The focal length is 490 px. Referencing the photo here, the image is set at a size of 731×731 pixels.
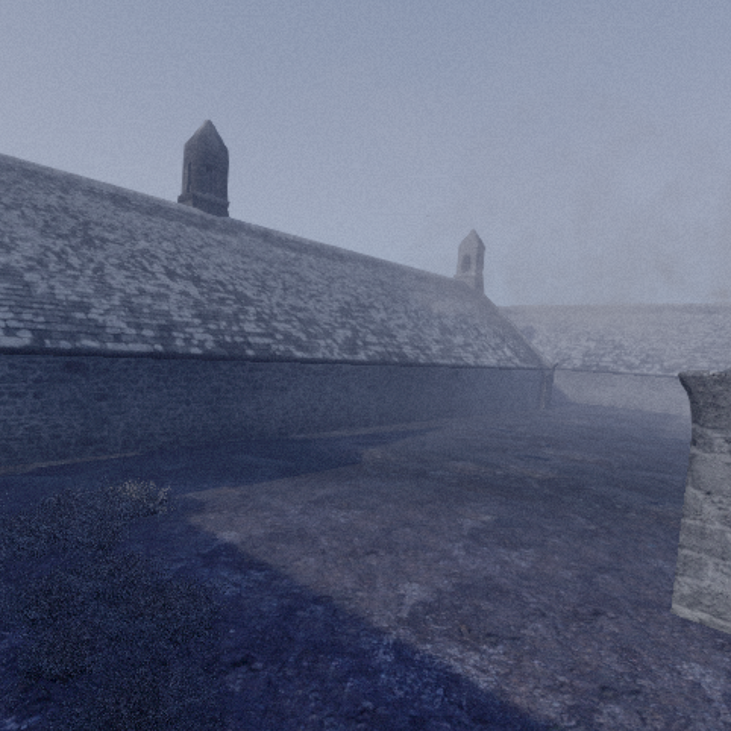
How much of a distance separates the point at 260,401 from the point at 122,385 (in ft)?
15.6

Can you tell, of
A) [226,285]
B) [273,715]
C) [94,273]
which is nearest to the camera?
[273,715]

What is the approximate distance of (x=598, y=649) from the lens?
18.7ft

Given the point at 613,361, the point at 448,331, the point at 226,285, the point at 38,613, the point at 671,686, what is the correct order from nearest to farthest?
1. the point at 38,613
2. the point at 671,686
3. the point at 226,285
4. the point at 448,331
5. the point at 613,361

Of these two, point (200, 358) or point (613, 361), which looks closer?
point (200, 358)

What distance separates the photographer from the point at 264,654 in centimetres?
506

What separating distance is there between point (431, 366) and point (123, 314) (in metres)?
14.6

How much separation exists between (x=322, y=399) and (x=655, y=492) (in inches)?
445

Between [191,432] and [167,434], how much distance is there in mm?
794

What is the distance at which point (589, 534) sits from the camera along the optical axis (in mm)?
9626

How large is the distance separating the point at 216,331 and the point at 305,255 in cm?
1045

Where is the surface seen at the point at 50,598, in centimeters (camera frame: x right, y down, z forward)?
(-352, 260, 517)

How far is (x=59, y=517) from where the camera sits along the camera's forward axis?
7.58 metres

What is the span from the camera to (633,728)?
447 centimetres

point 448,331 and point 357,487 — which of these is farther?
point 448,331

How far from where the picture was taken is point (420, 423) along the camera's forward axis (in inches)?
916

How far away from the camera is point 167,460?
12931 mm

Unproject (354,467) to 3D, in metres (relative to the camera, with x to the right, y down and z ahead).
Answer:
(-0.35, 2.92, 13.63)

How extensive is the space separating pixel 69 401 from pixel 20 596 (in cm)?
818

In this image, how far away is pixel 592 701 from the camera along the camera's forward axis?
480 cm

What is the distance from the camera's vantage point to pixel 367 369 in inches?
824

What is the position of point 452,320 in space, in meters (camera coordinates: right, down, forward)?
(5.34, -2.72, 30.50)

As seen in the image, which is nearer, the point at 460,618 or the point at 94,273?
the point at 460,618
